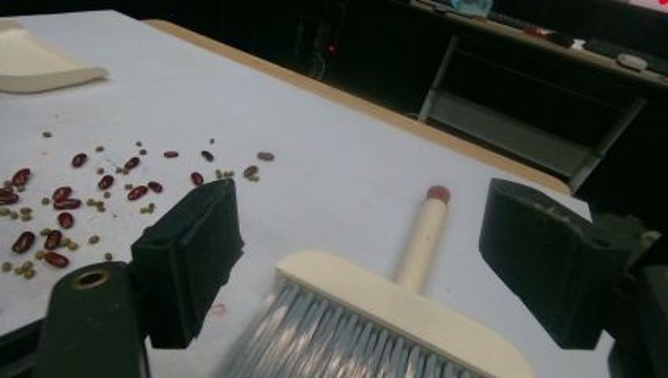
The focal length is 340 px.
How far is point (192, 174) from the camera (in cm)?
29.7
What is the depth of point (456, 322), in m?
0.211
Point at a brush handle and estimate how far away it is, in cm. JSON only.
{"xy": [430, 222], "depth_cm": 30.1}
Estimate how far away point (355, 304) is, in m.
0.204
